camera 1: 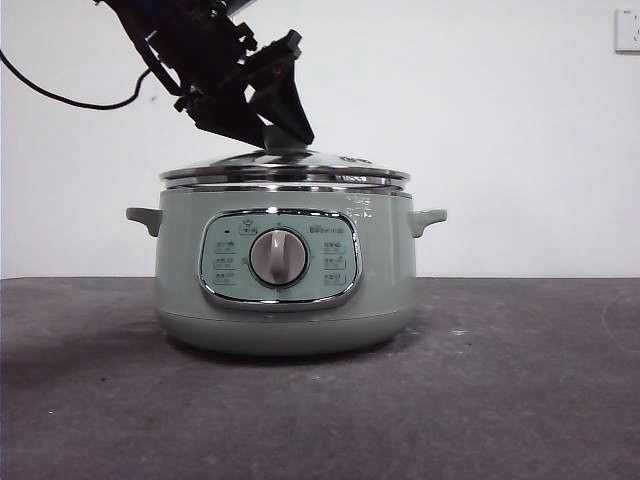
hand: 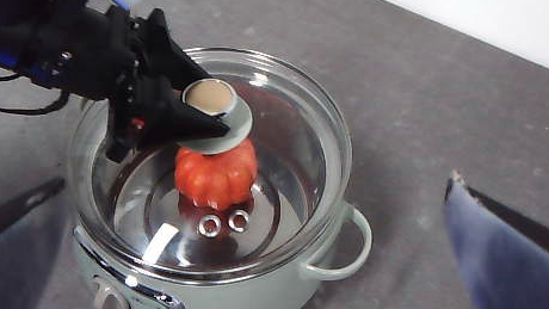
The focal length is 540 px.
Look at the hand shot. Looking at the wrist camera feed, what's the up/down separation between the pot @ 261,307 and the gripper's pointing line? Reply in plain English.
Offset is 24.7 centimetres down.
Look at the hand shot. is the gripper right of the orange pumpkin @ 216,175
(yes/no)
yes
